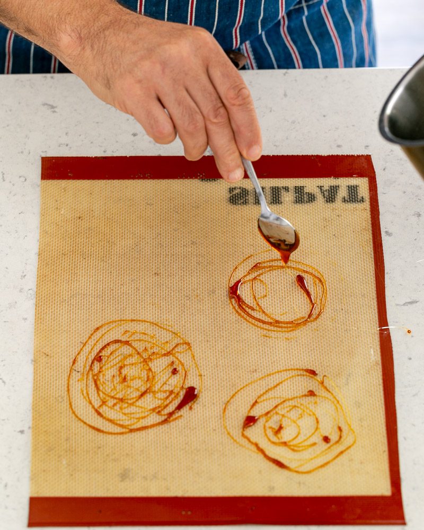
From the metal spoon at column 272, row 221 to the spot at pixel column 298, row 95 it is 0.13 m.
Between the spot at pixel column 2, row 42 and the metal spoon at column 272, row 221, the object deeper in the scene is the spot at pixel column 2, row 42.
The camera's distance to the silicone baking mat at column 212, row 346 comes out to 0.67 m.
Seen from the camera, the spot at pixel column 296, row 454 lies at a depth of 0.64 m.
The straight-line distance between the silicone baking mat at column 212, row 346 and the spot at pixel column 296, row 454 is 0.11 m.
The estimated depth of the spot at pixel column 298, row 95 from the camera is 0.75 m.
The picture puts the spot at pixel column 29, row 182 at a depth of 0.72 m.
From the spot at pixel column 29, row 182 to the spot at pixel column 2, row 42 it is 0.16 m.
